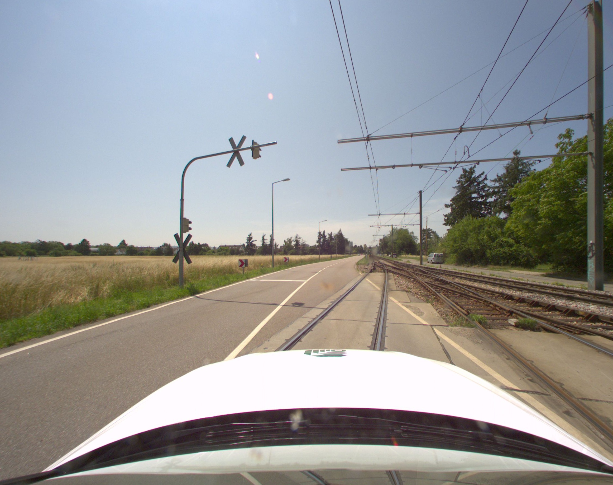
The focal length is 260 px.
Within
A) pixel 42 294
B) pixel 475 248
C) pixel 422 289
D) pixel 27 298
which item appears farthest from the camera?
pixel 475 248

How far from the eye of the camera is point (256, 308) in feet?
24.3

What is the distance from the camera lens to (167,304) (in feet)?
26.2

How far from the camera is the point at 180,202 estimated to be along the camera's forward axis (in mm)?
10747

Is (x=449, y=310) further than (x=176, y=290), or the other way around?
(x=176, y=290)

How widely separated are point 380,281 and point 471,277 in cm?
817

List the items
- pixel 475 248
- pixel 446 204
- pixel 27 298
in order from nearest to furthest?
pixel 27 298, pixel 475 248, pixel 446 204

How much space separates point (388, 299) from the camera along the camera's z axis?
840 cm

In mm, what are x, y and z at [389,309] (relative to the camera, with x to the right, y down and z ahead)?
(2312, 1841, 6922)

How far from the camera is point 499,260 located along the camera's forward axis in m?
27.9

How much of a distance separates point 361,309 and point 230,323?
3.45 m

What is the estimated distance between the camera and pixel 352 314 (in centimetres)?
646

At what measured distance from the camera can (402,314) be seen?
635 cm

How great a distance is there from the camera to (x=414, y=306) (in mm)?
7236

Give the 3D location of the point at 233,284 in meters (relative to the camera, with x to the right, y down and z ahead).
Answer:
(-3.59, 2.10, 12.92)

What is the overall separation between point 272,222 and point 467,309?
1972 centimetres

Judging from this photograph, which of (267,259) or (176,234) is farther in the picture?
(267,259)

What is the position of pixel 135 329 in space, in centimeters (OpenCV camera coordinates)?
(-355, 179, 551)

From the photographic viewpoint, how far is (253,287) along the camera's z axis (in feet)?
38.7

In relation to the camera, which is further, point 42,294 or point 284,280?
point 284,280

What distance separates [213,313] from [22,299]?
4146 millimetres

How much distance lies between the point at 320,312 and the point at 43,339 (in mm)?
5531

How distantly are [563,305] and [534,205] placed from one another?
15442 millimetres
